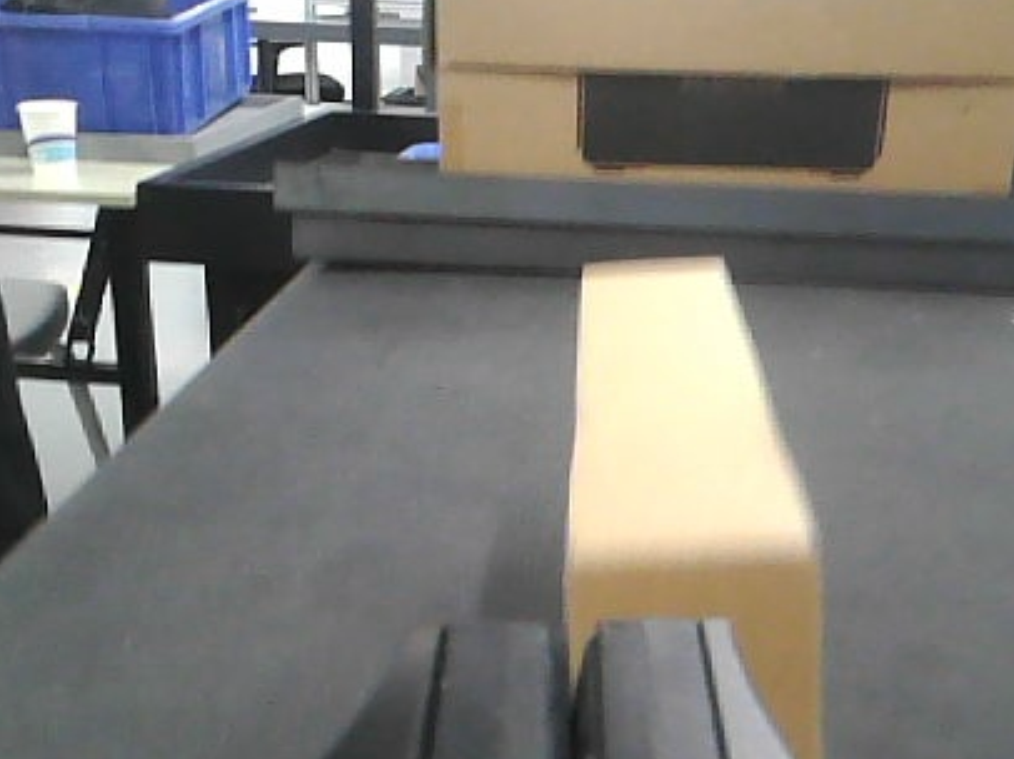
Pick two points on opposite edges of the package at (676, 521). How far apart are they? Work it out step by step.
Physical size ~ 5.3 cm
Edges: (568, 521), (812, 521)
Apparent size = 812 - 568 = 244 px
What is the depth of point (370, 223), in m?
1.012
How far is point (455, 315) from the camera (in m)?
0.912
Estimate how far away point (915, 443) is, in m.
0.702
